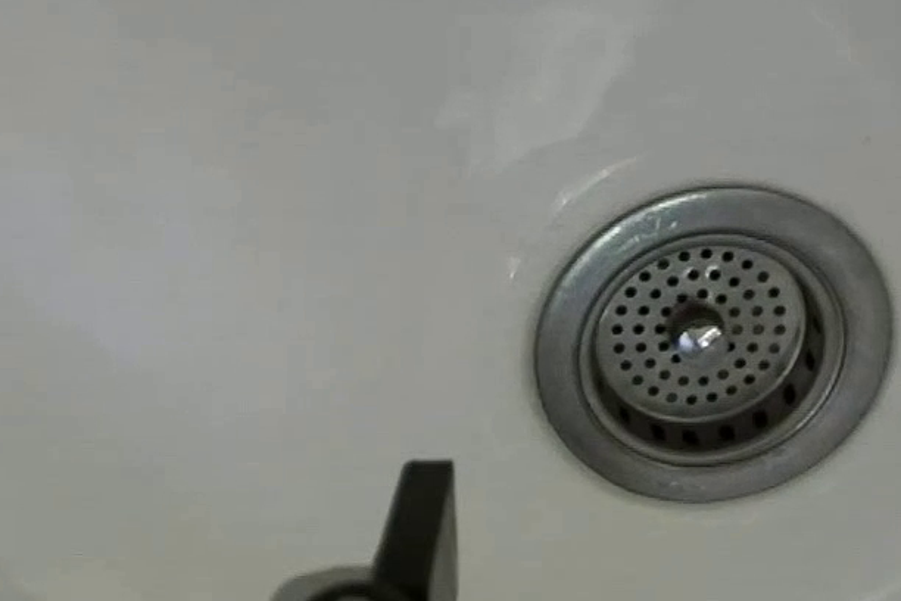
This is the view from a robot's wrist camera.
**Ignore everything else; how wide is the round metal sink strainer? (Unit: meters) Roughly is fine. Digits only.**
0.11

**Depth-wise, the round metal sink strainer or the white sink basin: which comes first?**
white sink basin

